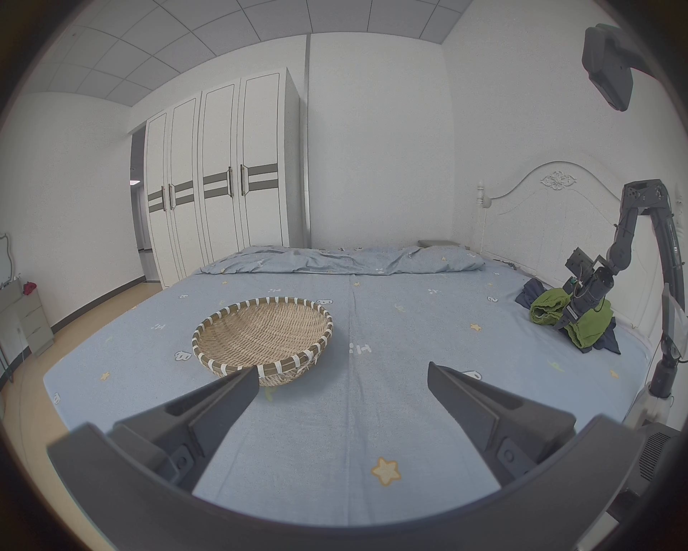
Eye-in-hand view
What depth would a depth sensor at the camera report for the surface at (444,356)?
0.351 m
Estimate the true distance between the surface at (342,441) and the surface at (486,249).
1.562 m
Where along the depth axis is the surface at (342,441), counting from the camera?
0.201 m
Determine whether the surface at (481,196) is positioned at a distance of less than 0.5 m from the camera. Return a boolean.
false
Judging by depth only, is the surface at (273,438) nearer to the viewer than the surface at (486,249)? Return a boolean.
true
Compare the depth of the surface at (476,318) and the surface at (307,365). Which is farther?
the surface at (476,318)
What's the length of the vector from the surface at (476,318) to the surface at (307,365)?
0.492 m
